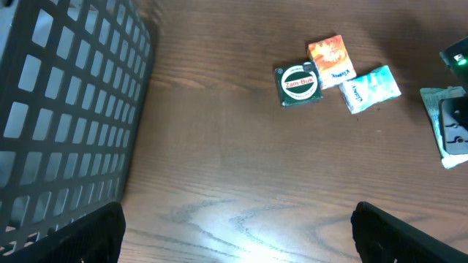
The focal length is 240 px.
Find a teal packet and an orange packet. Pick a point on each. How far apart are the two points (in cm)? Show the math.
Teal packet: pixel (371, 88), depth ~ 35.4 cm
Orange packet: pixel (327, 51), depth ~ 37.2 cm
Offset across the image ~ 8.6 cm
Depth offset = 37.2 - 35.4 = 1.8 cm
Distance = sqrt(offset across the image**2 + depth offset**2) = sqrt(8.6**2 + 1.8**2) = 8.8 cm
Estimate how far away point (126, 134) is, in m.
0.35
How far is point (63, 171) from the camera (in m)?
0.22
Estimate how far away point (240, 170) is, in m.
0.39
